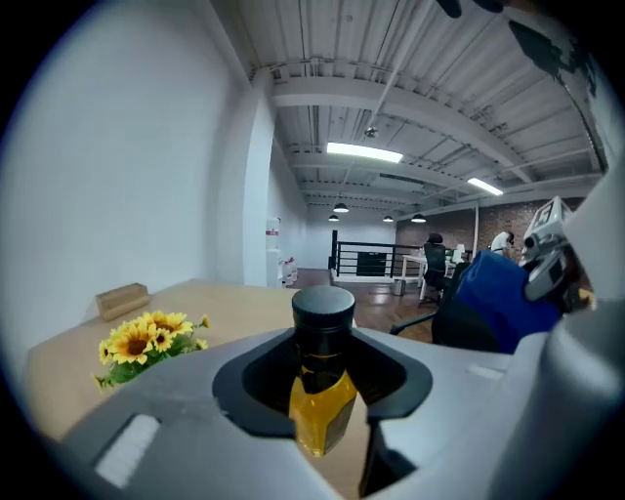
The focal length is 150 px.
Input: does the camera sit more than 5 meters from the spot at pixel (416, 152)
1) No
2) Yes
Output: 1
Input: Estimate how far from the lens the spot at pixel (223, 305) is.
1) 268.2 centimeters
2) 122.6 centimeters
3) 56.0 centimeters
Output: 3
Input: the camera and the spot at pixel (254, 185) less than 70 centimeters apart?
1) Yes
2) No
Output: 2
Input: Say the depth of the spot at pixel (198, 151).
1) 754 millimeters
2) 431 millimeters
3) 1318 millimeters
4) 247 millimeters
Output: 1
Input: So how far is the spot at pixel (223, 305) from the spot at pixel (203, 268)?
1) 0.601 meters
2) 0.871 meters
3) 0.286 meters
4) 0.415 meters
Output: 1
